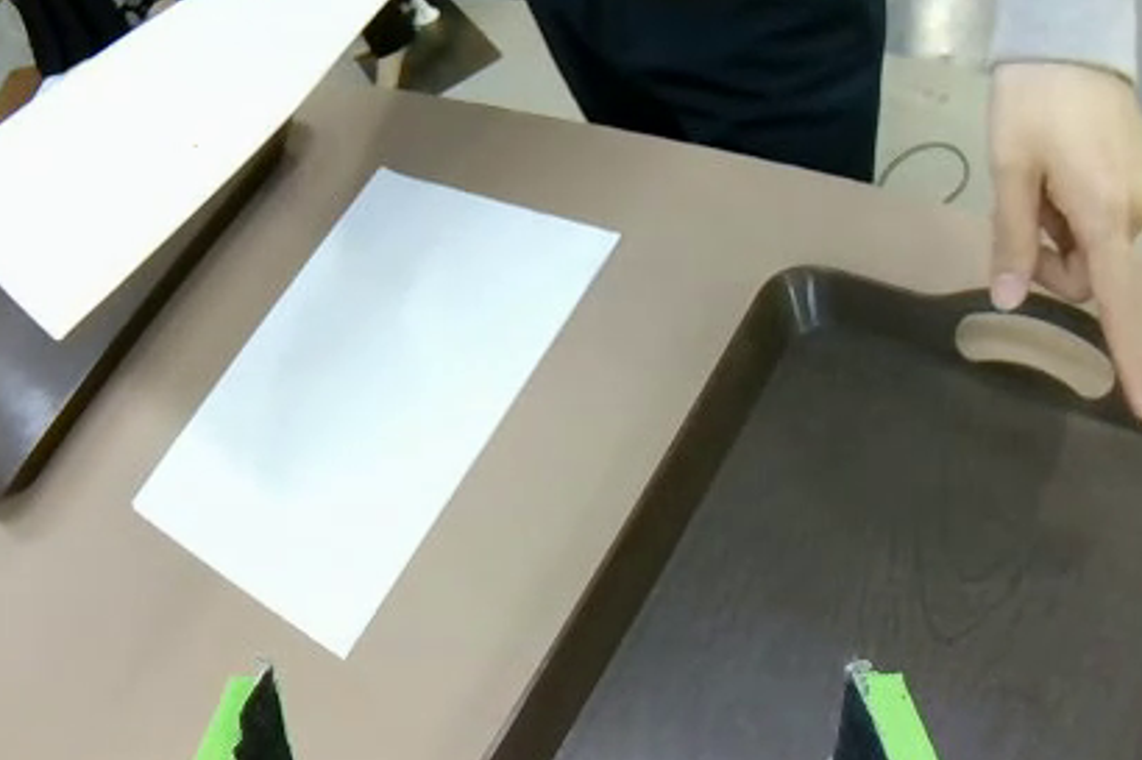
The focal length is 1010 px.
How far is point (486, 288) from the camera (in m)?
0.618
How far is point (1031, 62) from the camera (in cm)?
38.0
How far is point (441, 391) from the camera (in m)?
0.588
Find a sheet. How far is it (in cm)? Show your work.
Pixel: (360, 405)
Opposite edges: (236, 584), (491, 202)
Size in pixels = √((491 - 236)² + (584 - 202)²) = 459 px
Actual size ≈ 29.3 cm
Depth = focal length × actual size / size in pixels = 1010 × 29.3 / 459 = 64.5 cm
